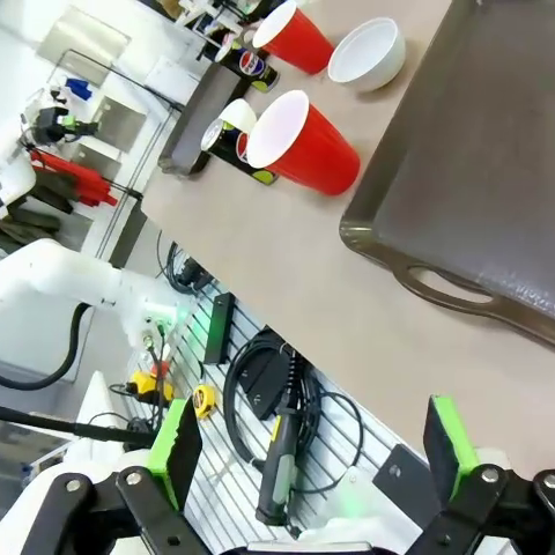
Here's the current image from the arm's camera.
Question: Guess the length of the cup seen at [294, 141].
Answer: 128 millimeters

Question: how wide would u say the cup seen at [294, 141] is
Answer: 77 millimeters

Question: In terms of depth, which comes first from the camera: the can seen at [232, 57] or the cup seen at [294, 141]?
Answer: the cup

